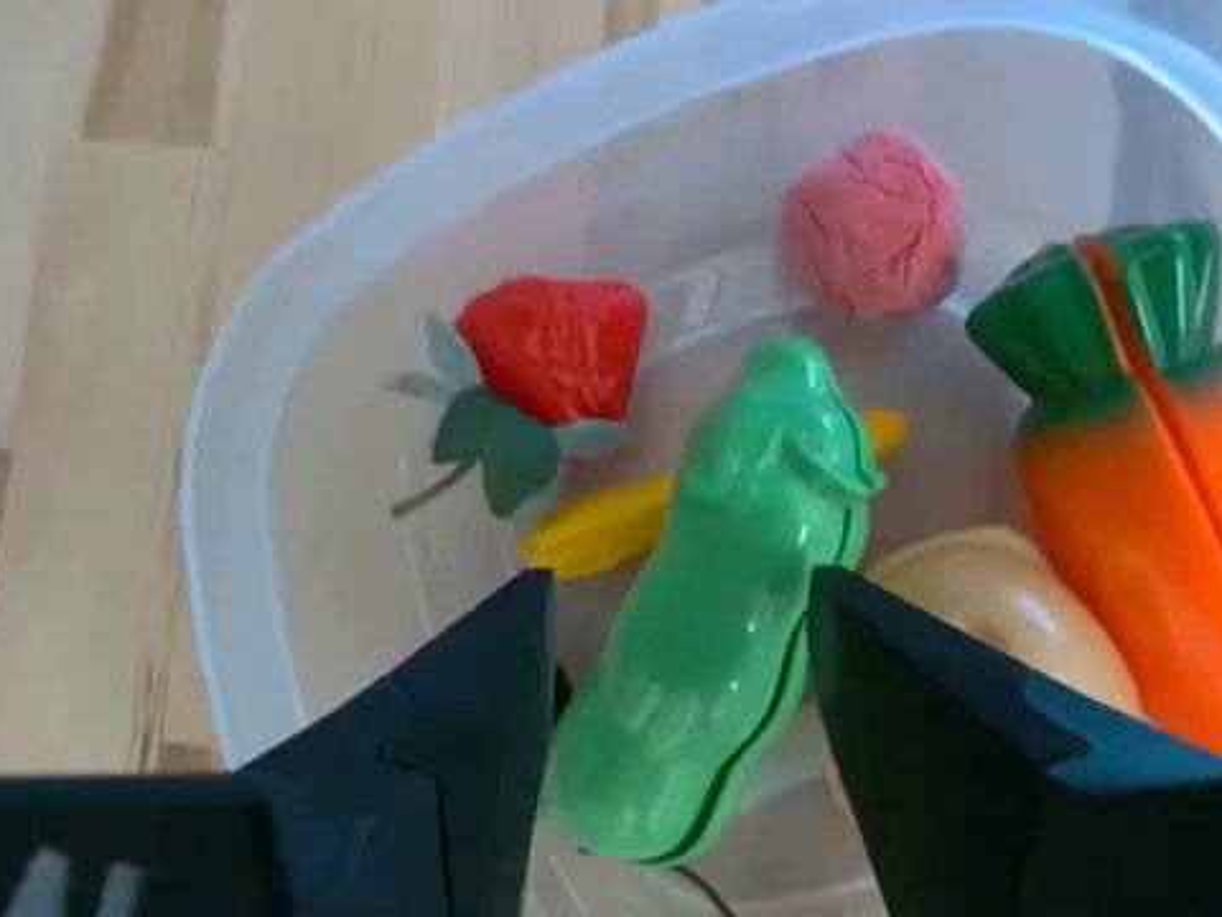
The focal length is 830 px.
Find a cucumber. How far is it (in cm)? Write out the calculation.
Location: (731, 592)
Edges: (614, 857), (834, 373)
Apparent size = sqrt((834 - 614)**2 + (857 - 373)**2) = 532 px
Physical size ~ 7.8 cm
Distance = focal length * physical size / apparent size = 830 * 7.8 / 532 = 12.2 cm
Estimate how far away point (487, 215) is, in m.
0.17
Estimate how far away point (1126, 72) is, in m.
0.15
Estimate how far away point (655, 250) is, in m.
0.16
